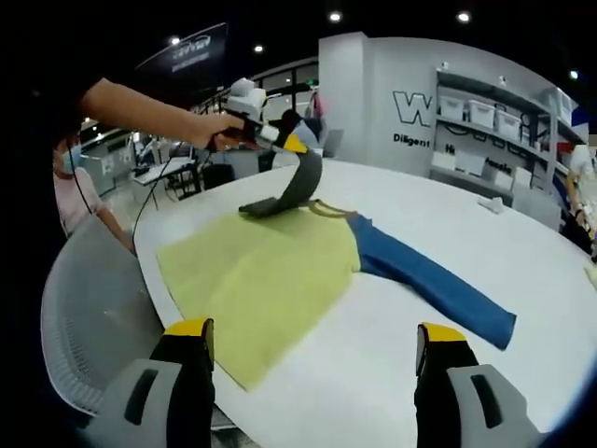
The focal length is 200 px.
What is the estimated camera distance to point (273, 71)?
312.4 cm

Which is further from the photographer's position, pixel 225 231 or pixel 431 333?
pixel 225 231

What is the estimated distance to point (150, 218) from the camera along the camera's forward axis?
52.1 cm

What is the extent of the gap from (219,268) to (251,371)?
19.7 centimetres

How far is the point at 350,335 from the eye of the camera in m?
0.21

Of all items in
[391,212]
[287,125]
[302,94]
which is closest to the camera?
[391,212]

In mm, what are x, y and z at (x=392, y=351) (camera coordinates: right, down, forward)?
(96, 137, 185)

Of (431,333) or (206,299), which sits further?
(206,299)

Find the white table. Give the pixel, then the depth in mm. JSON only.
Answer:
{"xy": [392, 373], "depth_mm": 160}

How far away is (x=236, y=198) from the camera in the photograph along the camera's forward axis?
0.63 metres

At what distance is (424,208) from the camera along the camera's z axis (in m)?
0.55

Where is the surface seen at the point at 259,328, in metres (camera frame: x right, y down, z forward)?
(-0.061, 0.117, 0.220)

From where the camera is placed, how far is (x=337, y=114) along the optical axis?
7.797 feet

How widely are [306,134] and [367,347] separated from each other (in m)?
2.30

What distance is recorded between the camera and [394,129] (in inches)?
87.84

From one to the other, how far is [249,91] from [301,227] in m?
0.31

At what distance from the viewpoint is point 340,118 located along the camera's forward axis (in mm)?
2378

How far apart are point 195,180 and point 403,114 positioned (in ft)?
8.35
